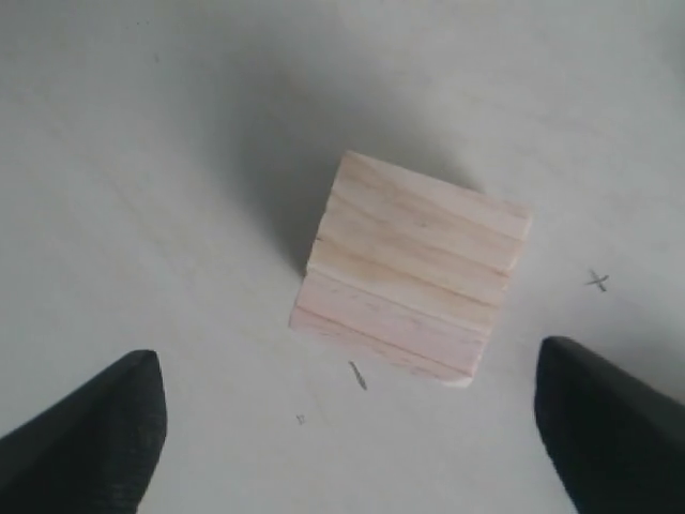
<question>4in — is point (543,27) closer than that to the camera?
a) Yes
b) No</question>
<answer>b</answer>
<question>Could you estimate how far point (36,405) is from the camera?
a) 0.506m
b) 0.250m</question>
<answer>b</answer>
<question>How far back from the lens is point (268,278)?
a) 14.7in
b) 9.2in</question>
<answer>b</answer>
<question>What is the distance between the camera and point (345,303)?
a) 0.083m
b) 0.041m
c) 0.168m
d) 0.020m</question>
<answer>c</answer>
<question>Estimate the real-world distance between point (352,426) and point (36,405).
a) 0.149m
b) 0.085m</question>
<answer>a</answer>
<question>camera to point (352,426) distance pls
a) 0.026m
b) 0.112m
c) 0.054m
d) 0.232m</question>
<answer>d</answer>
